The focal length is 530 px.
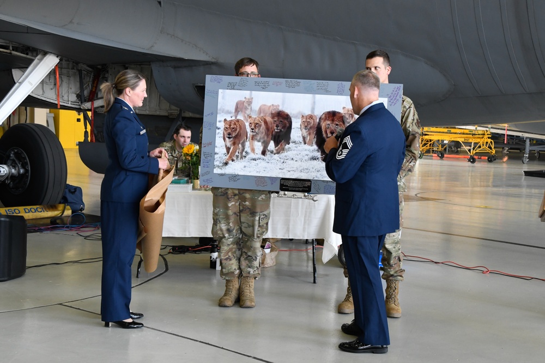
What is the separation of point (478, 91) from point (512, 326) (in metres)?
2.62

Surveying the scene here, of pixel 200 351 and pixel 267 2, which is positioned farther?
pixel 267 2

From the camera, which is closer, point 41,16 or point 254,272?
point 254,272

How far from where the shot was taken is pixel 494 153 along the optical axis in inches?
974

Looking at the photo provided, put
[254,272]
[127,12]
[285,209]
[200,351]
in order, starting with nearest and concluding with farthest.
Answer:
[200,351]
[254,272]
[285,209]
[127,12]

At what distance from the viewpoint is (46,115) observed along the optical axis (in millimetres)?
25891

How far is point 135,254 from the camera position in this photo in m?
5.20

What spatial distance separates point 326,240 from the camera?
14.9ft

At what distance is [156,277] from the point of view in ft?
14.5

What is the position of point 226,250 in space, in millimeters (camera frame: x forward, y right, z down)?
(3768, -329, 497)

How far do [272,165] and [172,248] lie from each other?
213 centimetres

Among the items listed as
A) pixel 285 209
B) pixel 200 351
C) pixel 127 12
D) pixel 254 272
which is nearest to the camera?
pixel 200 351

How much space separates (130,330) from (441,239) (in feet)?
14.4

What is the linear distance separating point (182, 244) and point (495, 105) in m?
3.60

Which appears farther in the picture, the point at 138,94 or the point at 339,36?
the point at 339,36

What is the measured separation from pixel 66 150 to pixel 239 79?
2280cm

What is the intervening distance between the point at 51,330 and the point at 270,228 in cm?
204

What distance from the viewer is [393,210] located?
293 cm

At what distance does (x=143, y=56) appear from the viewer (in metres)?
5.98

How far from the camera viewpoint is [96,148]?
679cm

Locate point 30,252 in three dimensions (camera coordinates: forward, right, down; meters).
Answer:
(5.15, -2.37, 0.69)

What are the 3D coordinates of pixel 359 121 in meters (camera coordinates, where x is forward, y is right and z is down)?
(2.82, 0.47, -0.32)

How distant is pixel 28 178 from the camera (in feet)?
22.6
